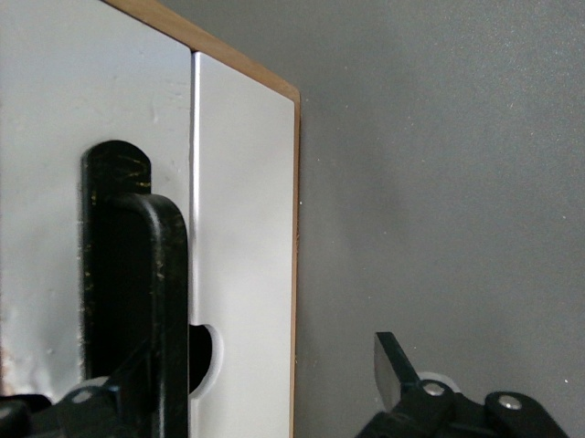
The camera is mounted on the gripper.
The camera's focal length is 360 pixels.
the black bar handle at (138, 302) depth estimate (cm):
15.0
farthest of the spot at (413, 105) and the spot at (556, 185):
spot at (413, 105)
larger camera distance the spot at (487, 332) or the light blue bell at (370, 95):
no light blue bell in view
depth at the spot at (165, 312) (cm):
12.8
